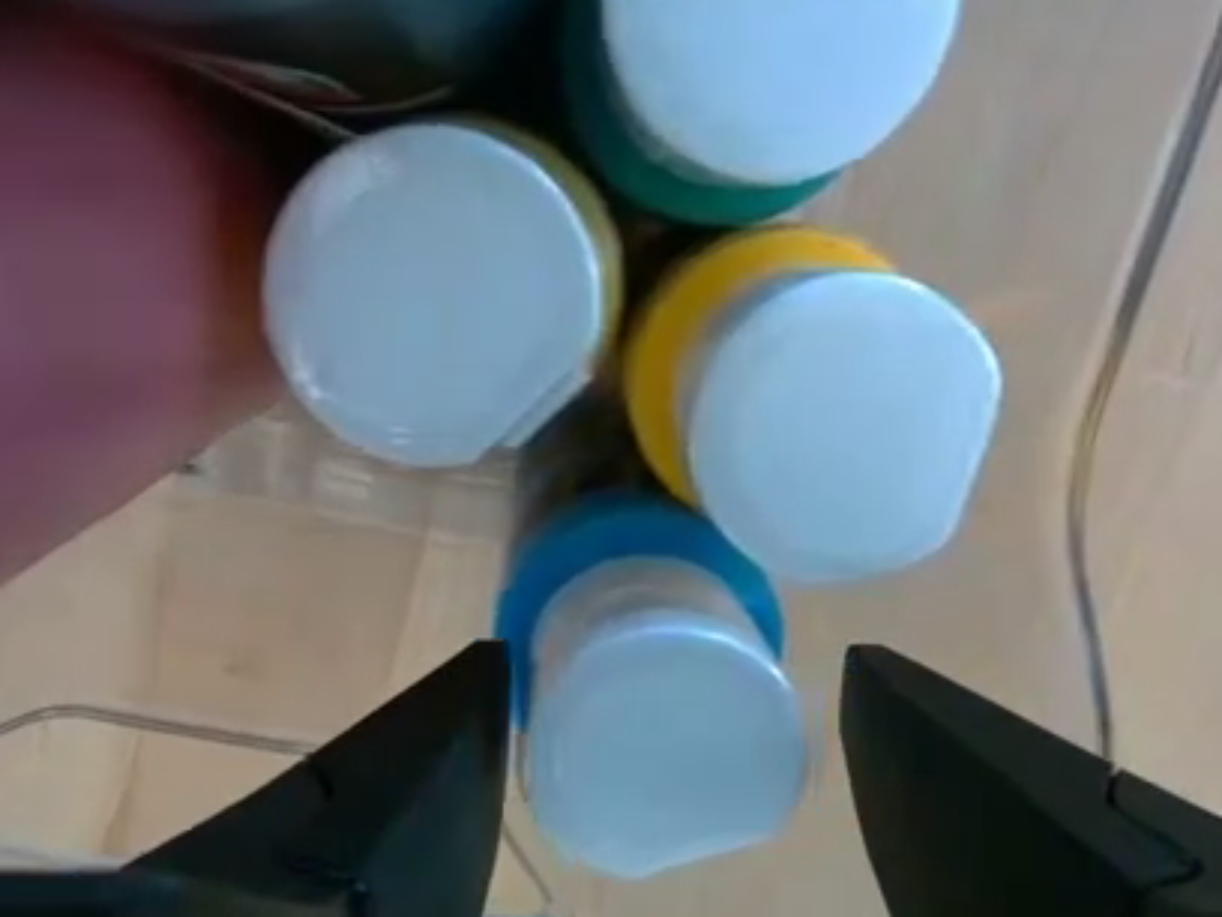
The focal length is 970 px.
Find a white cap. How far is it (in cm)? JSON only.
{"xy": [771, 58], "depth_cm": 7.1}
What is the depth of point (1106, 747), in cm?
21.0
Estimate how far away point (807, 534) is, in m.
0.082
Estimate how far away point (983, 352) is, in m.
0.080
